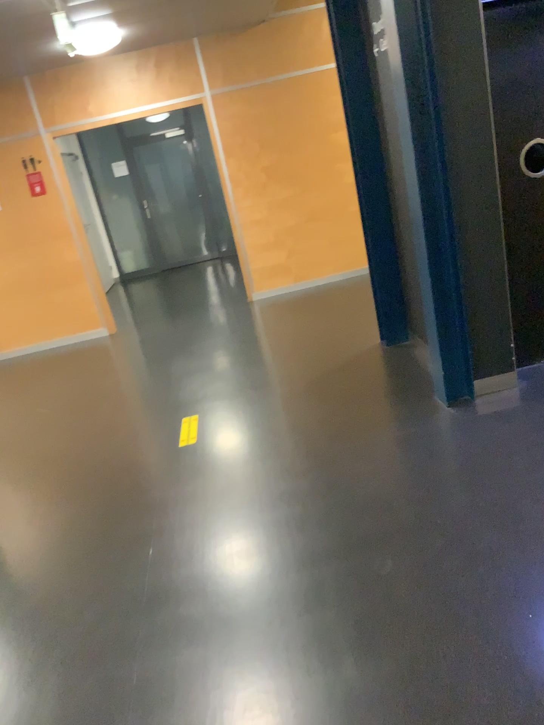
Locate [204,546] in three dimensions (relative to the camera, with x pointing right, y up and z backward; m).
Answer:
(-0.27, -0.77, -2.44)

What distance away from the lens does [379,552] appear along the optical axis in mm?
2182

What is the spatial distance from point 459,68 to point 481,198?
0.59 metres

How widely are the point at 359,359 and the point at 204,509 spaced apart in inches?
68.4

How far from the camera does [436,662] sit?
1.69 m

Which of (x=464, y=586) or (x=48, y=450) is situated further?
(x=48, y=450)

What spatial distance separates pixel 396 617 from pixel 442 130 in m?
2.09

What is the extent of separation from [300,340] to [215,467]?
1.79 metres

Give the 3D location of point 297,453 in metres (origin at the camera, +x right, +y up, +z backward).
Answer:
(0.13, -0.49, -3.02)

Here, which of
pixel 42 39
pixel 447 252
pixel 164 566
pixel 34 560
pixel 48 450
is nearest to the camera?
pixel 164 566

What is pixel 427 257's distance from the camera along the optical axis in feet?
9.72

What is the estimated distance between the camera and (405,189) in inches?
121

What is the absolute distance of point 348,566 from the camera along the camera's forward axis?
2146mm

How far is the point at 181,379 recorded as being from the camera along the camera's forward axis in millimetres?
4410

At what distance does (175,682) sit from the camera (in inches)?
72.0

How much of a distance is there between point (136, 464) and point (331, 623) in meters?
1.67

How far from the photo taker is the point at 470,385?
3168 millimetres

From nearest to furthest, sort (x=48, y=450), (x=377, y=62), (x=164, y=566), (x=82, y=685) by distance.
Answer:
(x=82, y=685)
(x=164, y=566)
(x=377, y=62)
(x=48, y=450)

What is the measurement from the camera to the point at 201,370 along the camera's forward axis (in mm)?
4504

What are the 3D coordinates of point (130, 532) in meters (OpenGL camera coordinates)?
(-0.61, -0.78, -2.65)

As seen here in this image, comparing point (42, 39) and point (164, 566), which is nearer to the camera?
point (164, 566)

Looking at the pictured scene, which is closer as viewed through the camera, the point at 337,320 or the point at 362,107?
the point at 362,107

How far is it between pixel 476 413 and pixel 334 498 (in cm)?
92
